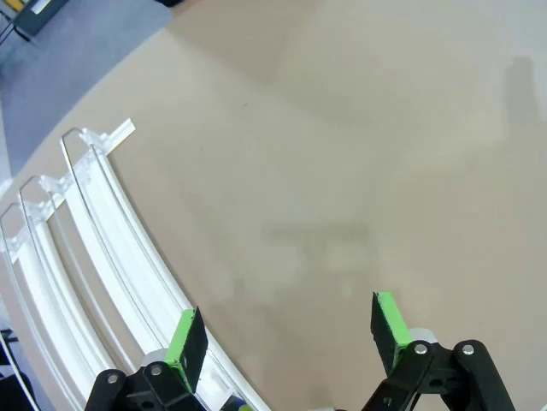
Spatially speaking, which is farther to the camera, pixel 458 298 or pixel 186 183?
pixel 186 183

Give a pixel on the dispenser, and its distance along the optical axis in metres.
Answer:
(103,231), 0.269 metres

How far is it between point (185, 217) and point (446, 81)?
273 millimetres

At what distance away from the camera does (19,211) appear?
0.30 m

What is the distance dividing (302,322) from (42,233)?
0.30 metres

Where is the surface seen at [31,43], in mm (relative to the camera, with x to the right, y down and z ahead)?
(-1497, -1028, 1275)

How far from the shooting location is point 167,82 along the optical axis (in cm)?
28.7

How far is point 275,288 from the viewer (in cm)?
24.3

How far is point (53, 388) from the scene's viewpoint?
0.26 m

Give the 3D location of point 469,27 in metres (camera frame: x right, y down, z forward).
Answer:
(0.213, -0.199, 0.247)

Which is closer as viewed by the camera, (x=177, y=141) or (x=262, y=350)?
(x=262, y=350)

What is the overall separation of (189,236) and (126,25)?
1377 millimetres

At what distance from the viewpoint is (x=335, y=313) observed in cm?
23.3

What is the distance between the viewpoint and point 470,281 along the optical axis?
21.9cm

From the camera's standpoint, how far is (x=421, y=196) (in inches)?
9.26

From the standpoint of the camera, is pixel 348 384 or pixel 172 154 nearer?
pixel 348 384

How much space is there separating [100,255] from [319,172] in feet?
0.72

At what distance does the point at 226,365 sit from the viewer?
234 millimetres
